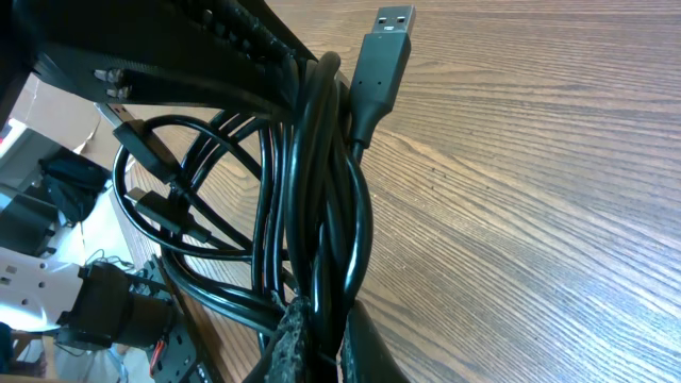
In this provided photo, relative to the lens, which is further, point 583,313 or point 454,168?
point 454,168

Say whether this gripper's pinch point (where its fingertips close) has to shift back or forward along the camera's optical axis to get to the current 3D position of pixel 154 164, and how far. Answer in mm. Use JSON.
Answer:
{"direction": "forward", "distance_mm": 44}

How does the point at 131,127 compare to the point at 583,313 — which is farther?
the point at 583,313

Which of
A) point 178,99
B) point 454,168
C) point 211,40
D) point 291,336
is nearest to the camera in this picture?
point 291,336

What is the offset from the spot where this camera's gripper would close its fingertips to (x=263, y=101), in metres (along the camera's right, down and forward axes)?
(-0.023, -0.062, 0.011)

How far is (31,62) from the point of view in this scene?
0.079 meters

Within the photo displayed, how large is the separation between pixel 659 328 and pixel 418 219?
0.659ft

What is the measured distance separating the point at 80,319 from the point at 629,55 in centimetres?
62.0

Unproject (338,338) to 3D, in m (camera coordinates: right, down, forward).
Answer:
(0.000, 0.036, 0.082)

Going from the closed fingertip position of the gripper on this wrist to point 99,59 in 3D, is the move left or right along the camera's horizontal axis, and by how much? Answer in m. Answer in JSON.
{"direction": "left", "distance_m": 0.053}

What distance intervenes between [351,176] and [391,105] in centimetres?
2.7

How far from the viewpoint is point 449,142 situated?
398 millimetres

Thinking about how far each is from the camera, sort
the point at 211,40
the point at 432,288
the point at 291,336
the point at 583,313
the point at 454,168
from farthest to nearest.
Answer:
the point at 454,168
the point at 432,288
the point at 583,313
the point at 211,40
the point at 291,336

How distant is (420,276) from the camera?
342mm

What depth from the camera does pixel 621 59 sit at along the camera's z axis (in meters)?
0.336

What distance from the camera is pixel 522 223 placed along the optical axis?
1.028ft

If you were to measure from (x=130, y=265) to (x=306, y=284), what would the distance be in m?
0.703

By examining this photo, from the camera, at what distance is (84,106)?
0.804m

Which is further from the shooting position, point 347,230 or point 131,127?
point 131,127

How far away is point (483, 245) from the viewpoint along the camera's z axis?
1.060ft

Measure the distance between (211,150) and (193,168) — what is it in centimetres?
1.1

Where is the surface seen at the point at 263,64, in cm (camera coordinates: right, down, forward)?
(-2.2, -3.8, 10.3)

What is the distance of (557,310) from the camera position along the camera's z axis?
0.269 meters

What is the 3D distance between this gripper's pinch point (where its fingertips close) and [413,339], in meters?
0.255

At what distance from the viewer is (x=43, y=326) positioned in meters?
0.339

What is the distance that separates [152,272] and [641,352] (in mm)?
598

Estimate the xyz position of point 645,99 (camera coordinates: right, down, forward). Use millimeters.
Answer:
(277, -81, 307)
